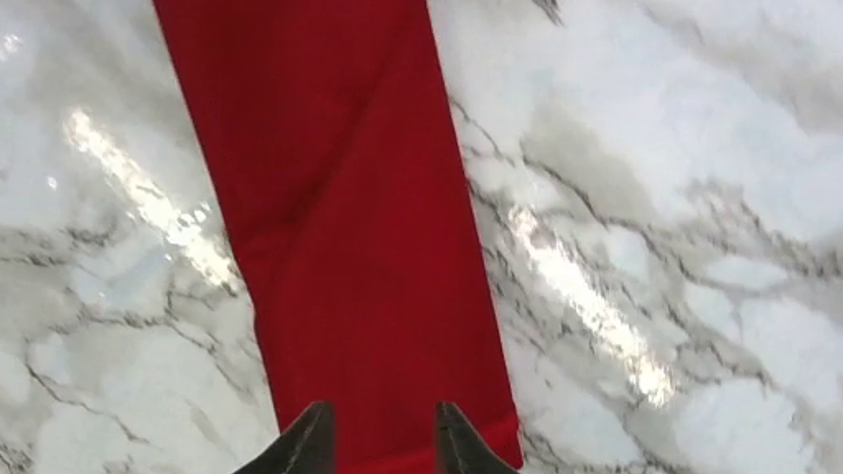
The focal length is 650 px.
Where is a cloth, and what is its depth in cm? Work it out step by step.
Position in the image: (300, 41)
Endpoints: (230, 236), (461, 166)
Span in pixels = sqrt((461 - 230)^2 + (236 - 166)^2) = 241 px
True span ≈ 8.6 cm
Depth = focal length * true span / span in pixels = 650 * 8.6 / 241 = 23.2 cm
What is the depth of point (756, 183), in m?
0.225
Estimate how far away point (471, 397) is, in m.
0.238
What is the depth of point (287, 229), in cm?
22.7
